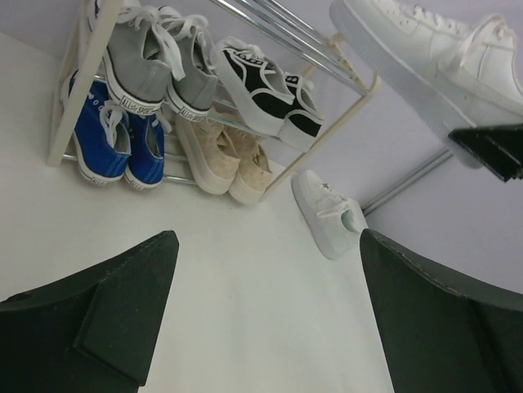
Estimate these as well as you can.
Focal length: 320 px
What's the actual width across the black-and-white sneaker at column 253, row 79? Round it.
4 inches
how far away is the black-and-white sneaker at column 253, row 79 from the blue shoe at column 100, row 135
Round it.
11 inches
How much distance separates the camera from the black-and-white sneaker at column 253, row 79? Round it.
22 inches
